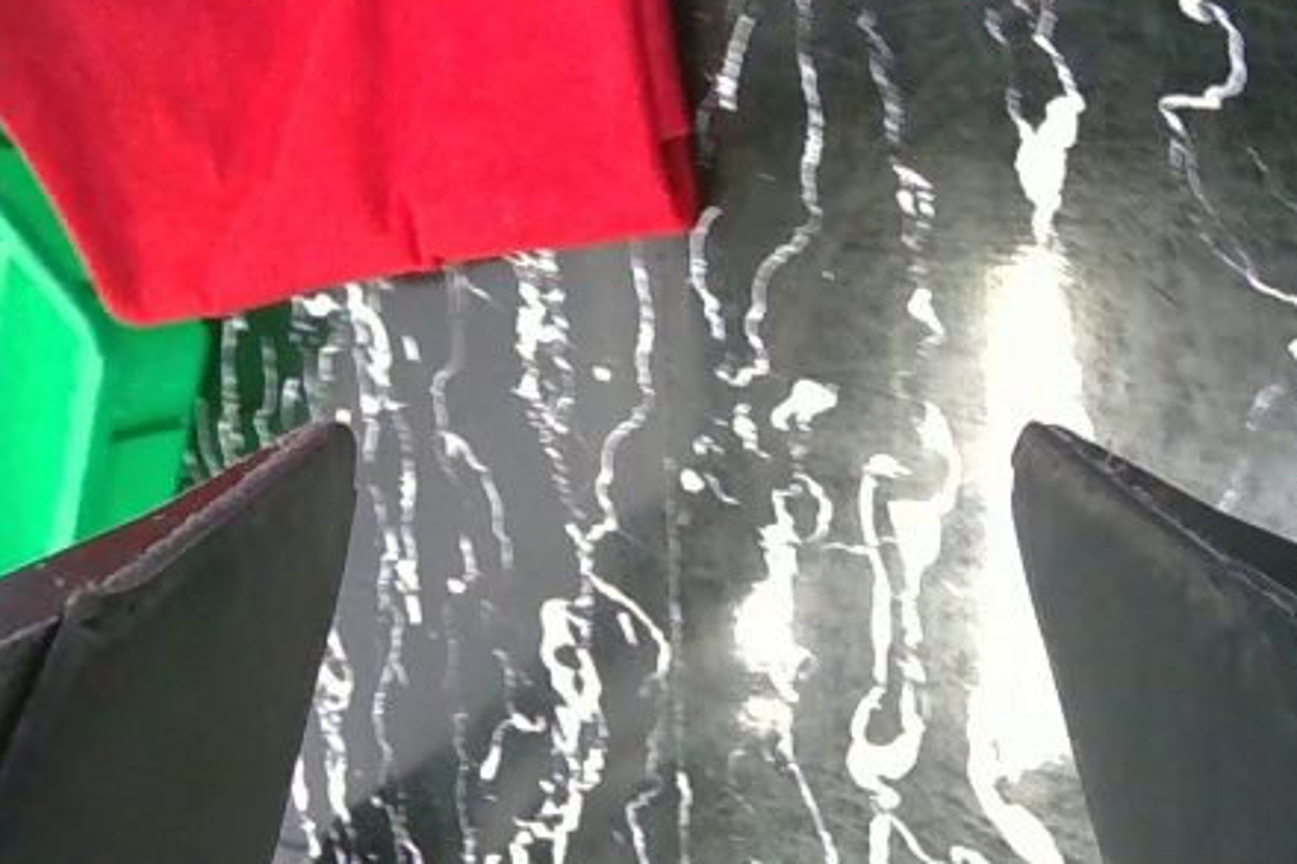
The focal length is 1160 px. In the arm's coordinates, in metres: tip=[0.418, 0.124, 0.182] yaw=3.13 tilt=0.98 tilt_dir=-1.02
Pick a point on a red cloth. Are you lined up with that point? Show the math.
Red cloth: pixel (316, 10)
Going straight down, the gripper lands at: (1122, 328)
Error right in the image ~ -0.256 m
Error up in the image ~ 0.097 m
Image right, in the arm's axes = (cos(yaw), sin(yaw)) = (cos(3.13), sin(3.13)) = (-1.000, 0.012)
Image up, in the arm's axes = (-sin(yaw), cos(yaw)) = (-0.012, -1.000)
Move = error right * image right + error up * image up = -0.256 * (-1.000, 0.012) + 0.097 * (-0.012, -1.000) = (0.255, -0.100) m
New position = tip + move = (0.418, 0.124) + (0.255, -0.100) = (0.673, 0.024) m
Length of the move = sqrt(0.255**2 + (-0.100)**2) = 0.274 m
Lined up (within 0.02 m)? 0.274 >= 0.02, so no
